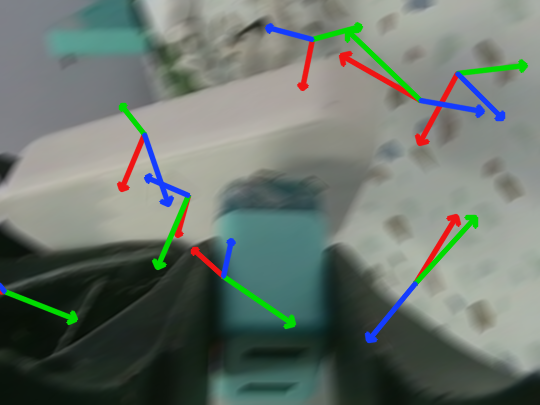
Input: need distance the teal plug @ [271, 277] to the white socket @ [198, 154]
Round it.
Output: about 5 cm
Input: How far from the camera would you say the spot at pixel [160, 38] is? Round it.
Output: about 57 cm
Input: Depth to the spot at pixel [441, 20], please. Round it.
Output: about 27 cm
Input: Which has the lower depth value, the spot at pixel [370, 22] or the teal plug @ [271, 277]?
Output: the teal plug @ [271, 277]
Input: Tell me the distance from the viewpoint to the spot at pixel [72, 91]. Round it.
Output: about 79 cm
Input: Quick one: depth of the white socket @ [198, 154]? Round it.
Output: about 16 cm
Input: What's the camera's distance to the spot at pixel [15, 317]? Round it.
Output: about 22 cm
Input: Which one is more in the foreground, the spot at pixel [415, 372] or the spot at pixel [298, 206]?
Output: the spot at pixel [415, 372]
